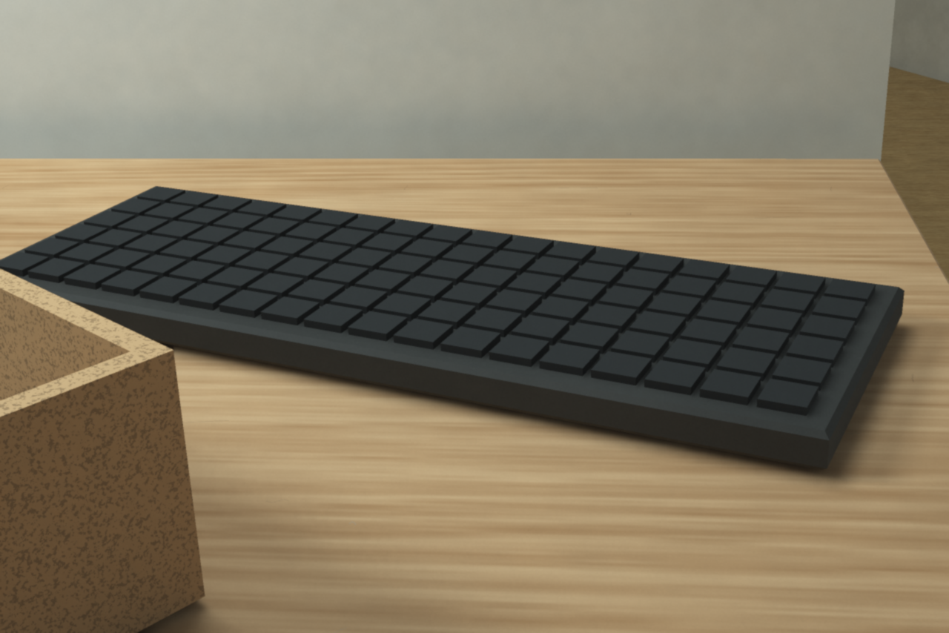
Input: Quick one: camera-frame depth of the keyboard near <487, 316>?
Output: about 51.2 cm
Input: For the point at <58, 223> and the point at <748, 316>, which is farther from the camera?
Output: the point at <58, 223>
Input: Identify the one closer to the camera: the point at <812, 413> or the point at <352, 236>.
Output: the point at <812, 413>
